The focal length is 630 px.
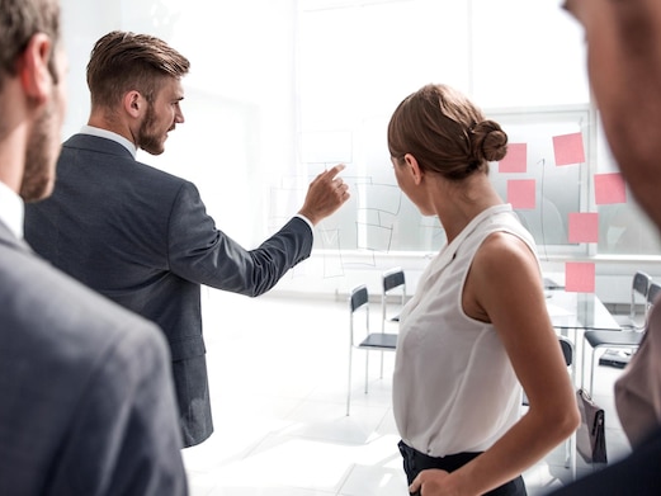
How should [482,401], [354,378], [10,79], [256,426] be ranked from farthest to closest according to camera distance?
[354,378]
[256,426]
[482,401]
[10,79]

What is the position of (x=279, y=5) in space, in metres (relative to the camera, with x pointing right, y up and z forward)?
(-0.35, 1.67, 4.32)

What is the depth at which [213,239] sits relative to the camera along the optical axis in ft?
5.79

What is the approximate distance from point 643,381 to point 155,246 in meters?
1.40

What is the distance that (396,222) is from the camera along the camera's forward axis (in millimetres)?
4122

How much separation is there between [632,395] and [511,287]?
602mm

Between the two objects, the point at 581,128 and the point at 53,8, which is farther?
the point at 581,128

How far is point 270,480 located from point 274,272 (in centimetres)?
157

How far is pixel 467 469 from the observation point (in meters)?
1.15

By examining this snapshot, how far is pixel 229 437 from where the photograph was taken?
3613mm

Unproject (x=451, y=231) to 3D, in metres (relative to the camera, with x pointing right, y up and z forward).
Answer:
(0.27, 0.04, 1.40)

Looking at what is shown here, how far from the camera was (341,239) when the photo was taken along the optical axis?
4.35 meters

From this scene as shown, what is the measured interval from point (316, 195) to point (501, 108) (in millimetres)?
2876

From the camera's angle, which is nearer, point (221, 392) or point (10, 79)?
point (10, 79)

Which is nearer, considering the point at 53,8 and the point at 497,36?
the point at 53,8

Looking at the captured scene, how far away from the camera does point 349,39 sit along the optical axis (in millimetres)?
4333

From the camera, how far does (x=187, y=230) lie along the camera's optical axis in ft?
5.58

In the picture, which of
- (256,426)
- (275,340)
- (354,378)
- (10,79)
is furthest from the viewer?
(275,340)

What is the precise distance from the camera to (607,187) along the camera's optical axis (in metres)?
2.88

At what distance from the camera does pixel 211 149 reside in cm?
441

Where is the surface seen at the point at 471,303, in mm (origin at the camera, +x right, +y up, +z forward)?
(265, -105, 1190)

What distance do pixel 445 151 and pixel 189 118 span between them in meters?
3.31

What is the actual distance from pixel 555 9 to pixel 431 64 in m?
0.91
